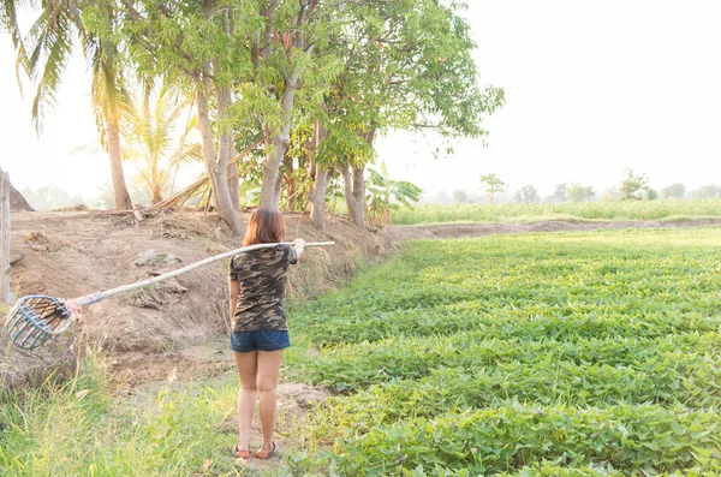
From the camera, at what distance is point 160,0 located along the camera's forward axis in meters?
10.8

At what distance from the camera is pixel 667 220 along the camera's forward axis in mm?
34031

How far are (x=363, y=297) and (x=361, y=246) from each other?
682cm

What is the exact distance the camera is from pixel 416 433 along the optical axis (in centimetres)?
404

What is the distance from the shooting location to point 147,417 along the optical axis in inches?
169

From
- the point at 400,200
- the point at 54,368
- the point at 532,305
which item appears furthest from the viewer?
the point at 400,200

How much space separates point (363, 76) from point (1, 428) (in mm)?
12157

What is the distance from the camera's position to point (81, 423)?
435cm

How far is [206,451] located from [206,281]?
541cm

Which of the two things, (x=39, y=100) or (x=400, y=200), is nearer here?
(x=39, y=100)

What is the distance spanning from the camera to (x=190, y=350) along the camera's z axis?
7.86m

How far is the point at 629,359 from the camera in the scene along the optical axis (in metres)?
5.70

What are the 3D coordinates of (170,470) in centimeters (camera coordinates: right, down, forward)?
(-121, 147, 378)

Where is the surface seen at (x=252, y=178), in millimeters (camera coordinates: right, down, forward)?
(-3482, -1945, 19250)

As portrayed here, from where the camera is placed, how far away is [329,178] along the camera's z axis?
19.1 m

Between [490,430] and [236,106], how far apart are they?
7.75 metres

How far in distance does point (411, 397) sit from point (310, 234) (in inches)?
405

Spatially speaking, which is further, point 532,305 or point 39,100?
point 39,100

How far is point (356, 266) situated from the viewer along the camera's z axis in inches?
612

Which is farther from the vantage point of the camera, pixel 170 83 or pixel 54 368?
pixel 170 83

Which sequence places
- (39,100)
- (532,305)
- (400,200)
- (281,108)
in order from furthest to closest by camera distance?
(400,200)
(39,100)
(281,108)
(532,305)

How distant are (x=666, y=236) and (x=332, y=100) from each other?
15950mm

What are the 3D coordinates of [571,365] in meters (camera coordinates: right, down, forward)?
(1.91, 1.16, 5.40)
